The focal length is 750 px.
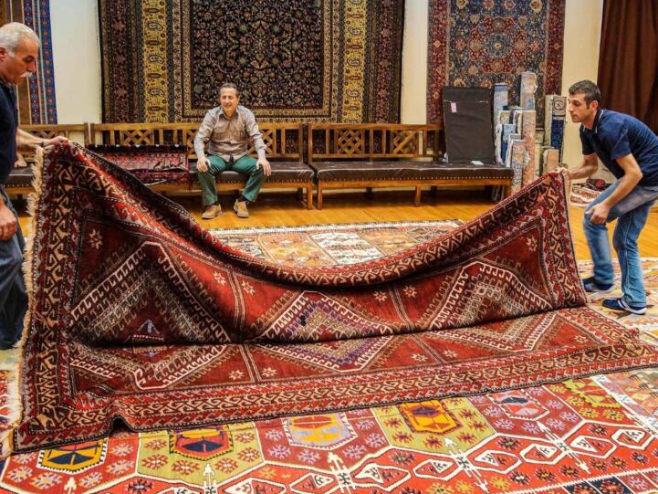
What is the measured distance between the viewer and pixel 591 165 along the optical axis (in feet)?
14.5

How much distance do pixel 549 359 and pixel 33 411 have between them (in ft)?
7.16

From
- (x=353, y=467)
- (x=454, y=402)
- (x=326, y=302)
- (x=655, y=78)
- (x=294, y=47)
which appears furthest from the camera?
(x=655, y=78)

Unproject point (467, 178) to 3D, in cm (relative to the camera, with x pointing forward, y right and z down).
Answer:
(748, 140, -69)

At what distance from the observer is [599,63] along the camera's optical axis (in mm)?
8548

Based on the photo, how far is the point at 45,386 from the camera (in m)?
2.84

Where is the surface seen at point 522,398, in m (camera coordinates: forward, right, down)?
(3.10, 0.81, 0.64)

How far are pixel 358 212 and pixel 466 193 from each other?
1679 mm

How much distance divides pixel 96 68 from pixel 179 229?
13.9 feet

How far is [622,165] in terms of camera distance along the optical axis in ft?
13.1

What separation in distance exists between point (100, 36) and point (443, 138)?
361 cm

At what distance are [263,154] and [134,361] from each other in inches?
154

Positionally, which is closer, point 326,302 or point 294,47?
point 326,302

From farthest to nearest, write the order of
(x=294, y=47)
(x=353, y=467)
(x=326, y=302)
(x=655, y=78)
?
1. (x=655, y=78)
2. (x=294, y=47)
3. (x=326, y=302)
4. (x=353, y=467)

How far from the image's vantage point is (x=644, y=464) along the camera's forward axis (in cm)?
261

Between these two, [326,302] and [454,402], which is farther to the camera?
[326,302]

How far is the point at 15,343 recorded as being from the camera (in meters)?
3.58

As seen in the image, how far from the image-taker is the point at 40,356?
2.95 m

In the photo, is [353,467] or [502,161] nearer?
[353,467]

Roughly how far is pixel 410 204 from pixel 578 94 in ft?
12.2

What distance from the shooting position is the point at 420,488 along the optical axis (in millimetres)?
2458

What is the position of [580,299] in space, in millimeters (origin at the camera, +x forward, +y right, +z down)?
(3997, 1365, 287)

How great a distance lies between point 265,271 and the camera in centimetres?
358
